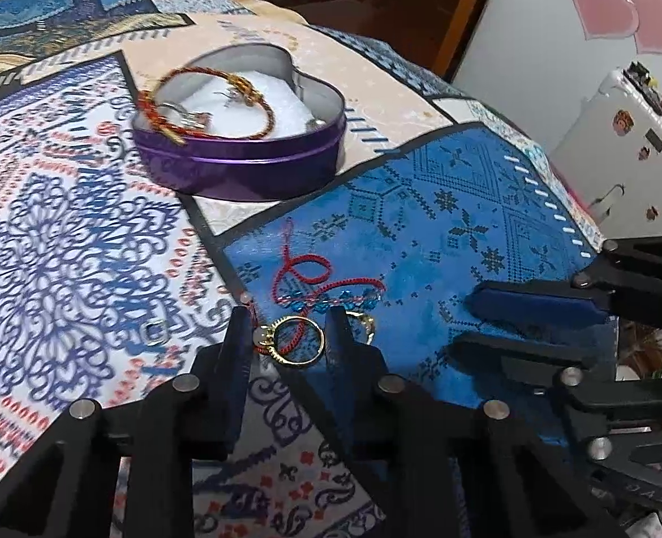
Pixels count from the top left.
Who is nearer to the camera, the spot at pixel <185, 349> or the spot at pixel <47, 74>?
A) the spot at pixel <185, 349>
B) the spot at pixel <47, 74>
A
Which sits further from the lens, the patterned bedspread seen at <7, 234> or the spot at pixel <141, 418>?
A) the patterned bedspread seen at <7, 234>
B) the spot at pixel <141, 418>
A
So how far away from us is the spot at pixel <278, 491> in this picture?
A) 9.7 cm
B) 6.1 cm
A
Report the depth value at the spot at pixel <304, 180>.
A) 9.5 cm
B) 23.7 cm
C) 15.0 cm
D) 37.6 cm
C
For this image, determine the depth of the purple heart-shaped tin seen at <242, 158>.
A) 13.2 cm
B) 25.1 cm
A
Estimate the camera's range to the spot at pixel <425, 507>.
A) 4.9 cm
B) 8.2 cm
A
Any idea how far the patterned bedspread seen at <7, 234> is from the purple heart-shaped tin seen at <242, 158>?
A) 13.3 cm
B) 27.5 cm
C) 56.7 cm
A
Give me the direct distance from the spot at pixel <425, 507> to the spot at pixel <278, 491>.
A) 1.8 cm
B) 3.5 cm
C) 0.9 cm
D) 6.6 cm
D
